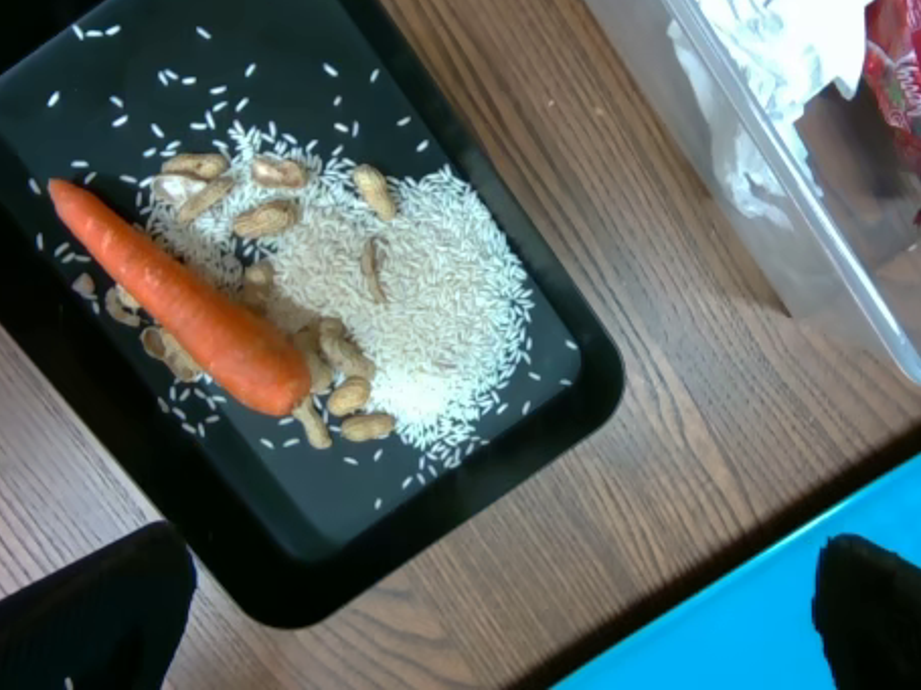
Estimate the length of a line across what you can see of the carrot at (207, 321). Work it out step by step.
Real size ≈ 13.6 cm
Endpoints: (52, 183), (298, 402)
Apparent size = sqrt((298 - 52)^2 + (402 - 183)^2) = 329 px
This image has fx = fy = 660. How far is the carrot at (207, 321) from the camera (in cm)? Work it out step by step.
Distance = focal length * real size / apparent size = 660 * 13.6 / 329 = 27.3 cm
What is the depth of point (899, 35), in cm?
25.6
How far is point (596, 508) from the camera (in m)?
0.317
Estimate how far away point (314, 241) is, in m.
0.284
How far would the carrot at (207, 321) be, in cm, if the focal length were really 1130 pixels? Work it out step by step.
Distance = focal length * real size / apparent size = 1130 * 13.6 / 329 = 46.7 cm
